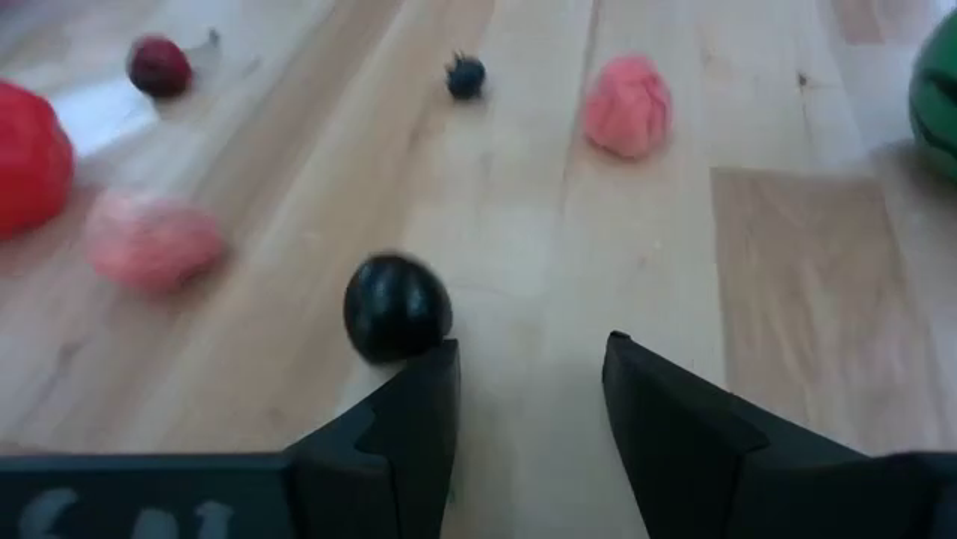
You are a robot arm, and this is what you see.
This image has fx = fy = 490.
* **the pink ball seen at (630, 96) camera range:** 14.5 cm.
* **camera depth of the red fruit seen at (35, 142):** 14.1 cm.
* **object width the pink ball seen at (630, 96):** 2.6 cm.
